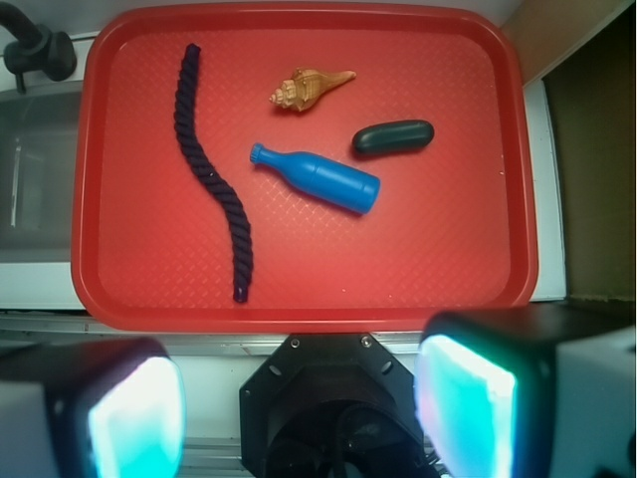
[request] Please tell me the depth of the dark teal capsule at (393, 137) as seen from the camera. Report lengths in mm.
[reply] 280 millimeters
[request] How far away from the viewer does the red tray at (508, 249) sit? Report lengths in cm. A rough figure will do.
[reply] 29 centimeters
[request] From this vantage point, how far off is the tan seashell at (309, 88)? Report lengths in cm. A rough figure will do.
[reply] 27 centimeters
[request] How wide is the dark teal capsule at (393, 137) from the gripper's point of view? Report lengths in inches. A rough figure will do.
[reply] 1 inch
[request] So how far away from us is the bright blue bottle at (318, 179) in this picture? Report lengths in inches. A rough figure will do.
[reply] 11 inches
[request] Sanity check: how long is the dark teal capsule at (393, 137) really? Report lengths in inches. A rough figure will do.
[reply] 3 inches
